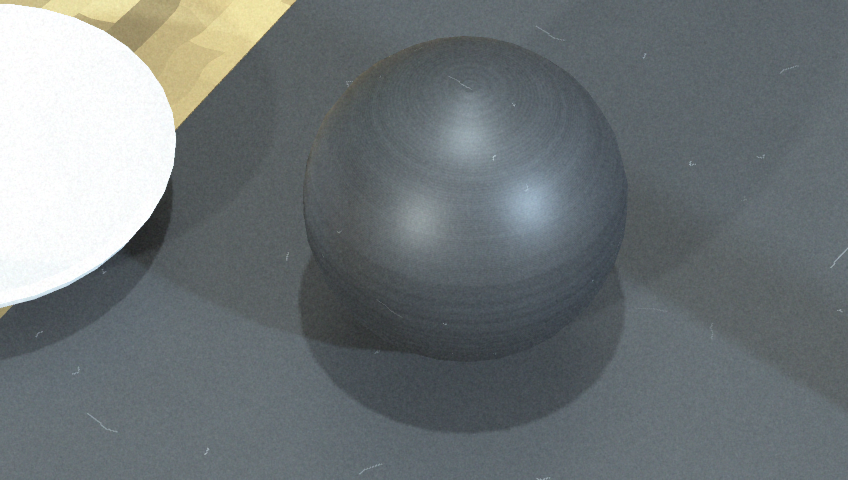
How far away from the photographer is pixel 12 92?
57.5 centimetres

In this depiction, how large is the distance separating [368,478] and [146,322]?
6.2 cm

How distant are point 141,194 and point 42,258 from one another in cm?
2.5

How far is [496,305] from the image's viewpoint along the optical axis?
49.5 cm

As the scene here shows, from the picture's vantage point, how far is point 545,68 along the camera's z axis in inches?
19.95

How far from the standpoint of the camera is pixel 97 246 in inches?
21.29

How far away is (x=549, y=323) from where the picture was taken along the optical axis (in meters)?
0.506

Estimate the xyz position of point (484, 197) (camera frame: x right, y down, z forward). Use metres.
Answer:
(0.012, -0.008, 0.487)

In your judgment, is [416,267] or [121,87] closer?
[416,267]

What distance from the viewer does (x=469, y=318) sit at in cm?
49.7

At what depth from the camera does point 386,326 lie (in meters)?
0.507

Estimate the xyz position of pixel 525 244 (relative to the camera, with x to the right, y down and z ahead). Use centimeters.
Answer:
(2.0, 0.1, 49.0)

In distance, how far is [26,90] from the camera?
0.575 m

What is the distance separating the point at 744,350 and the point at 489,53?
8.9cm

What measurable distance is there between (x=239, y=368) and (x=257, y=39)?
0.097m

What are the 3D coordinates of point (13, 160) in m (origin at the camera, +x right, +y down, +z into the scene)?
(-0.091, -0.018, 0.564)

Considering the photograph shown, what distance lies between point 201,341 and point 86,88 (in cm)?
7.1

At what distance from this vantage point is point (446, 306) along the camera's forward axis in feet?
1.624

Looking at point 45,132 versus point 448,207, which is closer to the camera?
point 448,207

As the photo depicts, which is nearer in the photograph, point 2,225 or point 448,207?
point 448,207

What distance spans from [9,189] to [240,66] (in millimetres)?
65
